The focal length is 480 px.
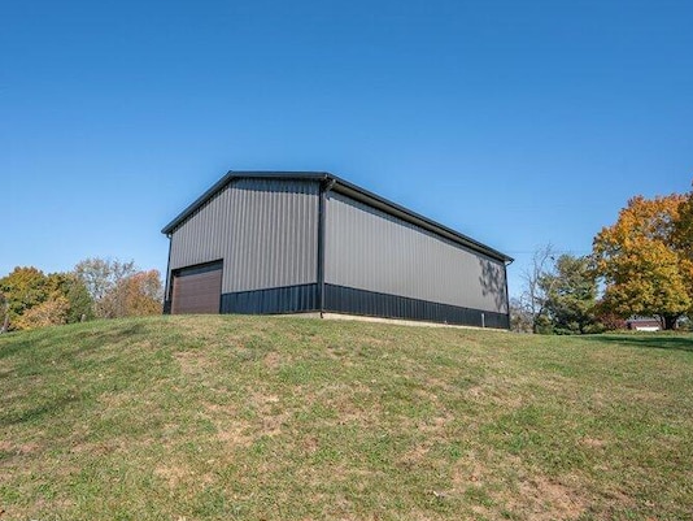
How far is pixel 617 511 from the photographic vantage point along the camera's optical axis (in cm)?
533

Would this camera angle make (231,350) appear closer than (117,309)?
Yes

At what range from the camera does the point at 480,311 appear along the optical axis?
29197mm

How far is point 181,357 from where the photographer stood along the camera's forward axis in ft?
31.7

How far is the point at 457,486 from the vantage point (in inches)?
224

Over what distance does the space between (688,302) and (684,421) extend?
29341mm

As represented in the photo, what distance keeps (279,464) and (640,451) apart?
4975mm

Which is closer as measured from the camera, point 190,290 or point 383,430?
point 383,430

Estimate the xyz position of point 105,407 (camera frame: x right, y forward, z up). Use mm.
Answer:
(-3783, 7430, -2297)

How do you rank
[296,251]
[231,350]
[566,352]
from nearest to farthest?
1. [231,350]
2. [566,352]
3. [296,251]

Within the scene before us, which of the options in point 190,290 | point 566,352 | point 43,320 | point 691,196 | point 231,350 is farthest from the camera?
point 43,320

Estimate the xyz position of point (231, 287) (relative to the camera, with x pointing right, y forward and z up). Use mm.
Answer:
(-4895, 20086, -1150)

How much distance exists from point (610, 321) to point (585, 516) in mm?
48599

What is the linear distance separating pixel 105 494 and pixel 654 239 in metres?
40.7

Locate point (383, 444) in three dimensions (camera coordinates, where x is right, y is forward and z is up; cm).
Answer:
(49, 657, -250)

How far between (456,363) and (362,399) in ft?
11.8

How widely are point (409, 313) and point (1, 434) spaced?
54.8 ft

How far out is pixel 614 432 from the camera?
294 inches

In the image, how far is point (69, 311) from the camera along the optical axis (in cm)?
5604

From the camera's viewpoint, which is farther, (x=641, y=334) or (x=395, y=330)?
(x=641, y=334)

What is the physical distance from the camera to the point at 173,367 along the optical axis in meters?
9.11

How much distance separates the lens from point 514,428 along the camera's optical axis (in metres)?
7.41

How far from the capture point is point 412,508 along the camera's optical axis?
17.0 ft
